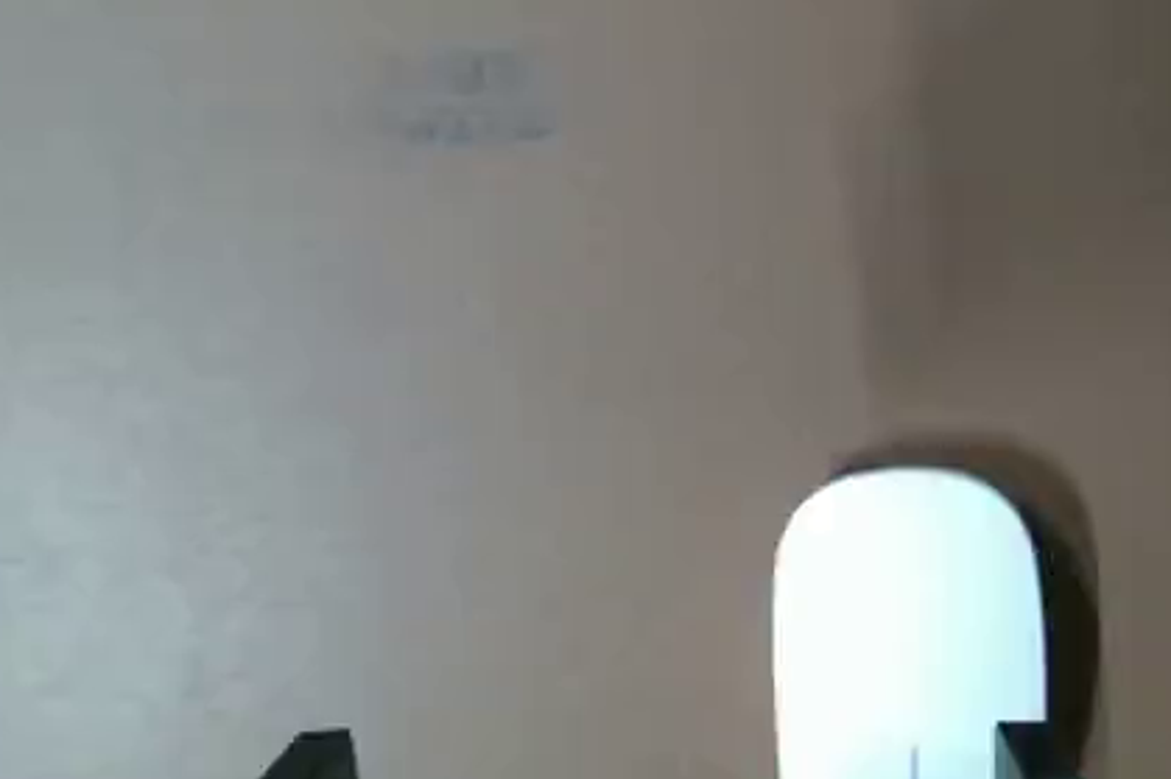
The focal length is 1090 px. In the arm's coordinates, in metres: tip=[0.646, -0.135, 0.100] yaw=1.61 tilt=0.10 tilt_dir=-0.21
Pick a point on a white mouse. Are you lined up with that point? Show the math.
White mouse: at (904, 587)
Where the gripper would land: (718, 506)
Gap right in the image ≈ 0.041 m
Gap up in the image ≈ -0.011 m
Image right, in the arm's axes = (cos(yaw), sin(yaw)) = (cos(1.61), sin(1.61)) = (-0.039, 0.999)
Image up, in the arm's axes = (-sin(yaw), cos(yaw)) = (-0.999, -0.039)
Move = gap right · image right + gap up · image up = 0.041 · (-0.039, 0.999) + (-0.011) · (-0.999, -0.039) = (0.009, 0.041) m
New position = tip + move = (0.646, -0.135) + (0.009, 0.041) = (0.655, -0.094) m
Distance to move = √(0.009² + 0.041²) = 0.042 m
Lined up (within 0.02 m)? 0.042 ≥ 0.02, so no
